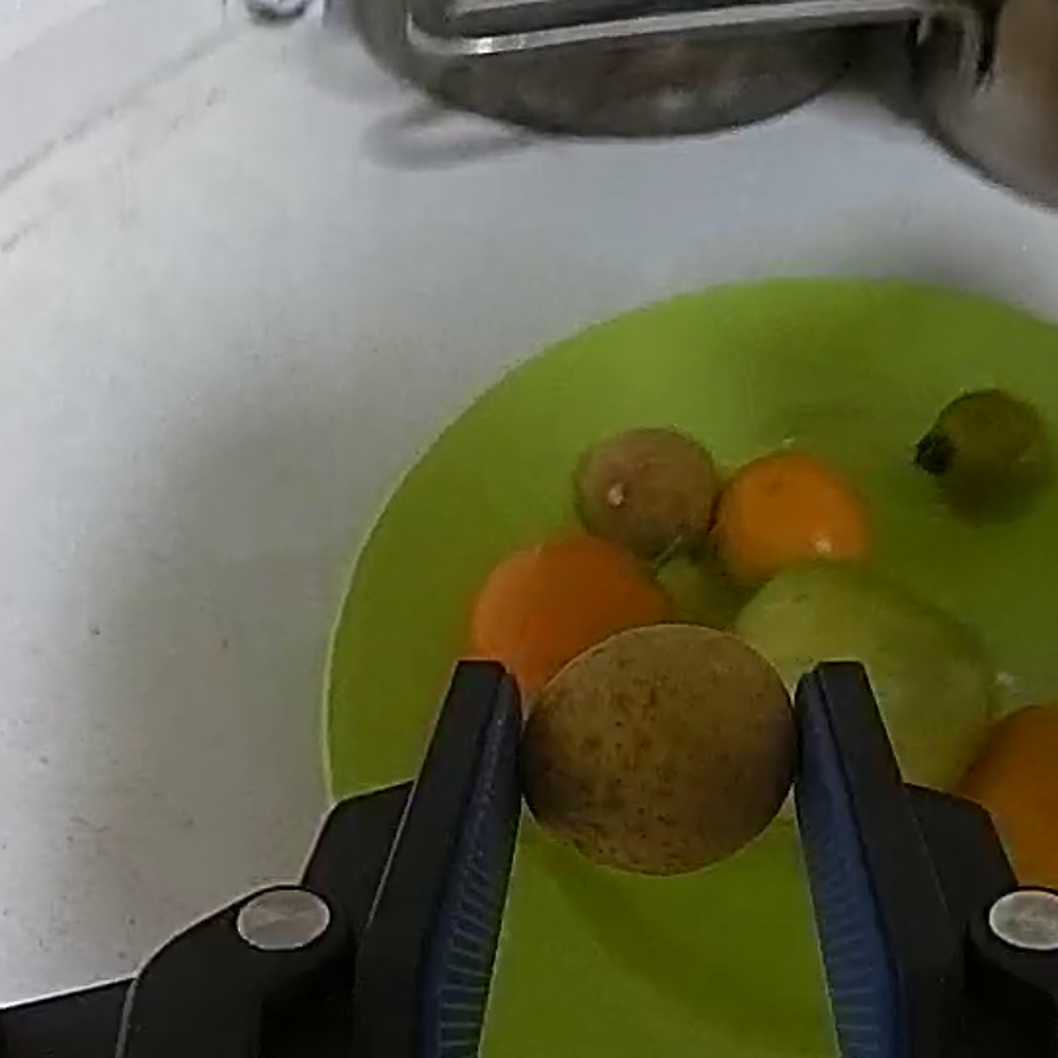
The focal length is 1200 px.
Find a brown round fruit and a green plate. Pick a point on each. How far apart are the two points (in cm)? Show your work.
Brown round fruit: pixel (664, 742), depth ~ 10.7 cm
Green plate: pixel (652, 1025), depth ~ 17.9 cm
Difference across the image ~ 7.3 cm
Depth difference = 17.9 - 10.7 = 7.2 cm
Total distance = sqrt(difference across the image**2 + depth difference**2) = sqrt(7.3**2 + 7.2**2) = 10.3 cm
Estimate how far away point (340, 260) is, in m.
0.336
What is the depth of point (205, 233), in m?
0.346
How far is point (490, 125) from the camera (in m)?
0.388
